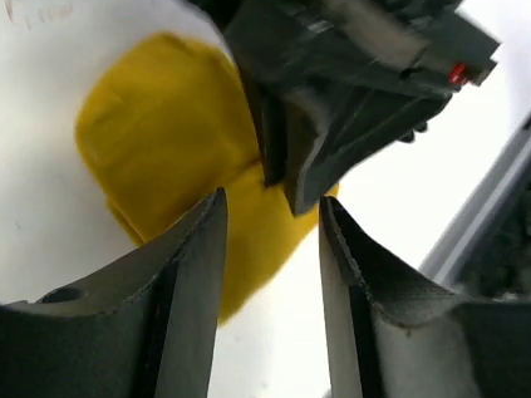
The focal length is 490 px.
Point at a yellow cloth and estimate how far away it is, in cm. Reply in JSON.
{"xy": [163, 124], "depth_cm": 19.6}
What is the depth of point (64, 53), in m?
0.18
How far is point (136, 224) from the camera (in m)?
0.19
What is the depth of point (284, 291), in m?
0.24
